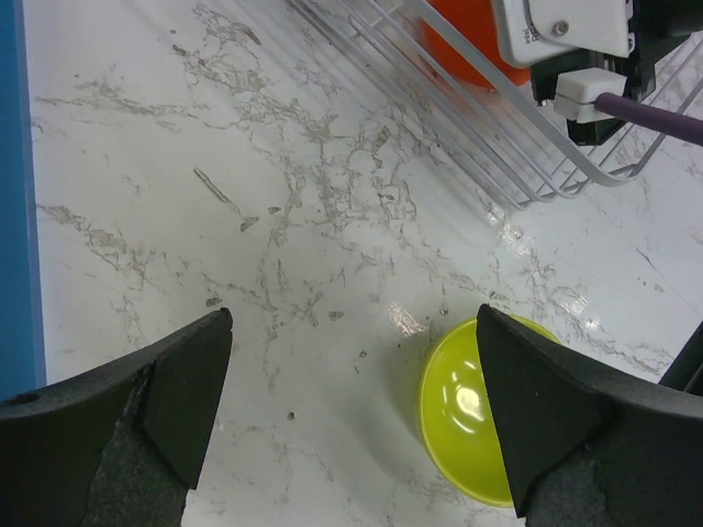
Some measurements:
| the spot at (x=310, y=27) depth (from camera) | 36.4cm. |
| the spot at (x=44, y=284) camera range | 27.7cm. |
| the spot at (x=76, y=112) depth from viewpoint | 30.8cm. |
